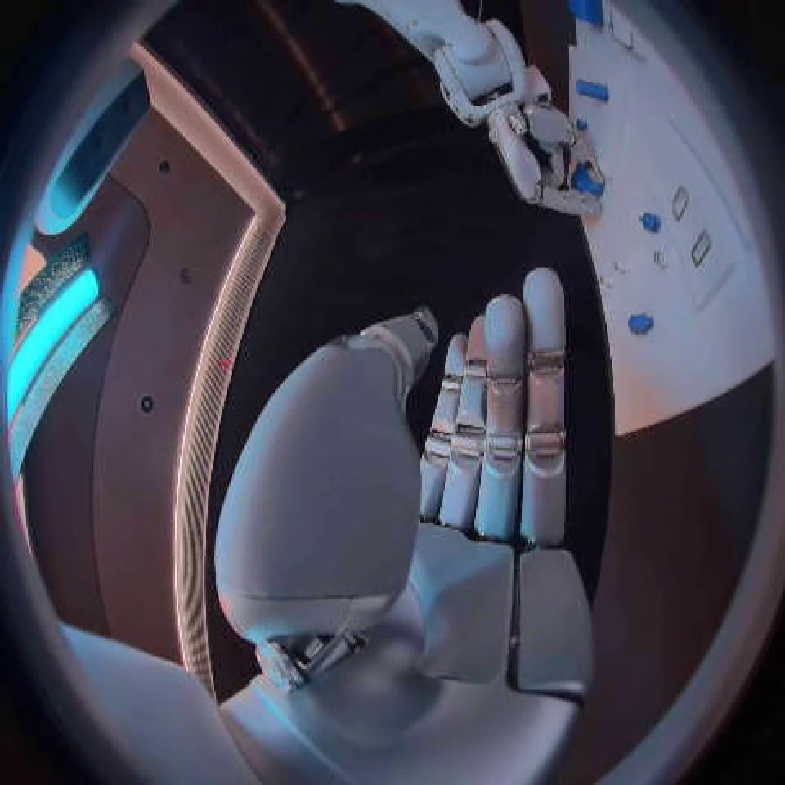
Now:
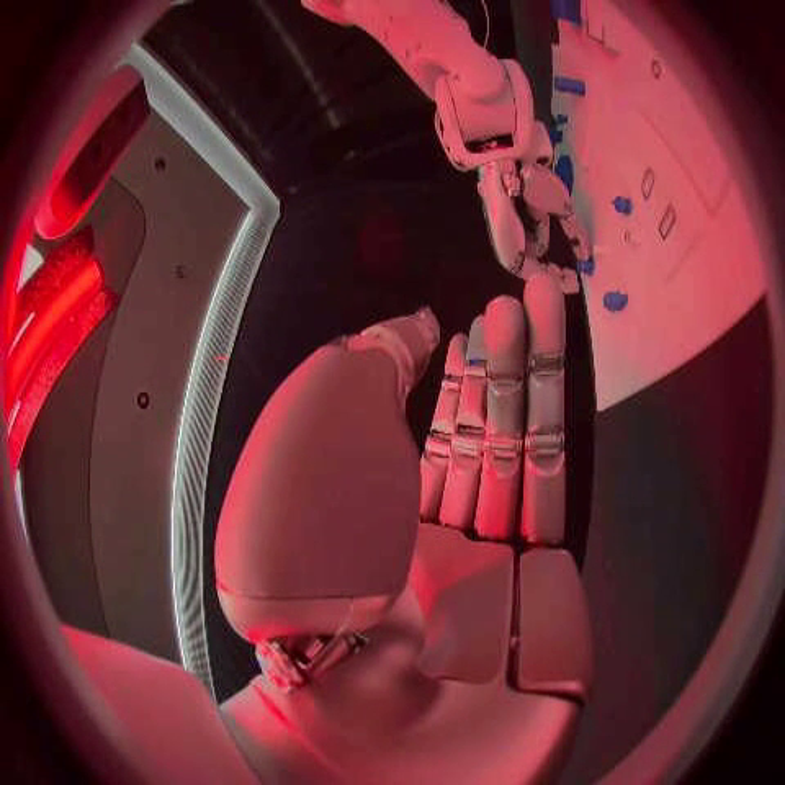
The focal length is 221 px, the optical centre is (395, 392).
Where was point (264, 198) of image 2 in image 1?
[269, 202]
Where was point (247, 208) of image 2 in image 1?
[252, 212]
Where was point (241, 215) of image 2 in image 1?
[246, 218]
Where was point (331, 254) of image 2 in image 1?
[336, 258]
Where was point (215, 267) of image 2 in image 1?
[219, 270]
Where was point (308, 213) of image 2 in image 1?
[313, 217]
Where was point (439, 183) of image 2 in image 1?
[445, 187]
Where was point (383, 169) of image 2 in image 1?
[389, 172]
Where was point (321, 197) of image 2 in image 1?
[326, 200]
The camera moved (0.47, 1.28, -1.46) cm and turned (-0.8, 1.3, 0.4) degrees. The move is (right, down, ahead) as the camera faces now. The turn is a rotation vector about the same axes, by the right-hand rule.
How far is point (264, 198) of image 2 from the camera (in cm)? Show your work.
In image 1: (269, 202)
Lens distortion: too large to triangulate
Depth ≈ 136.2 cm
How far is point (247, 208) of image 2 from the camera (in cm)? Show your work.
In image 1: (252, 212)
Lens distortion: too large to triangulate
Depth ≈ 130.0 cm
